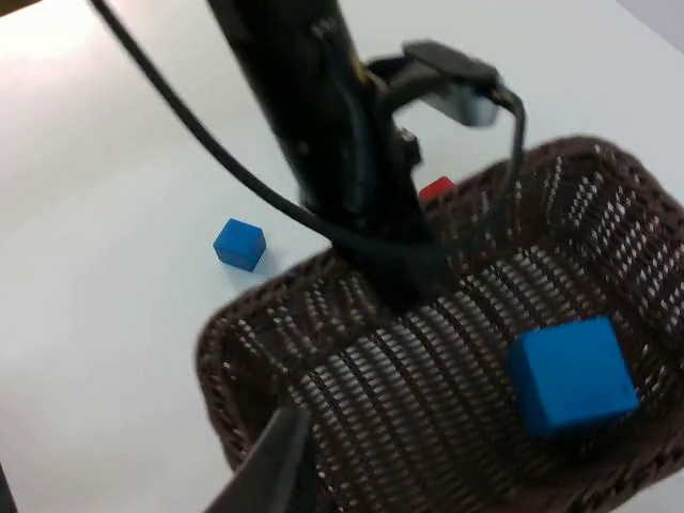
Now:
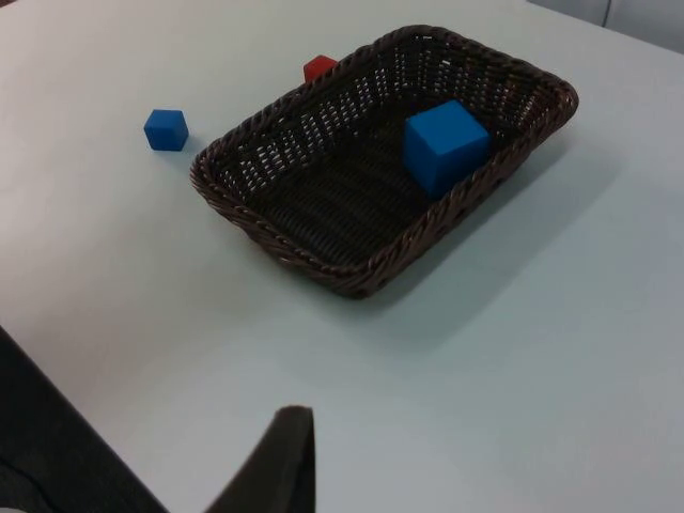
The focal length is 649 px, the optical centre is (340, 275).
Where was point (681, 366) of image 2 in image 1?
out of view
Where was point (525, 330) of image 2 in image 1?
out of view
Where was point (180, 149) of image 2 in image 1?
[251, 269]
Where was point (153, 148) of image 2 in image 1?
[223, 261]
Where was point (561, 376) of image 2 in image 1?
out of view
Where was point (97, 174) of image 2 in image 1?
[155, 286]
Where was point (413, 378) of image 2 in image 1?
out of view
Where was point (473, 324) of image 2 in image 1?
out of view
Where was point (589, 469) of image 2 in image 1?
out of view
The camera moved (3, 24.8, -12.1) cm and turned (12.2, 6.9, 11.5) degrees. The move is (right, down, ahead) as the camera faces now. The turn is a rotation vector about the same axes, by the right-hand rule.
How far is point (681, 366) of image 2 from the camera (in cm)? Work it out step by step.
Match in image 1: out of view, so can't triangulate
Depth by eye ≈ 44.3 cm
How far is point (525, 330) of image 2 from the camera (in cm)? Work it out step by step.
Match in image 1: out of view, so can't triangulate
Depth by eye ≈ 46.9 cm
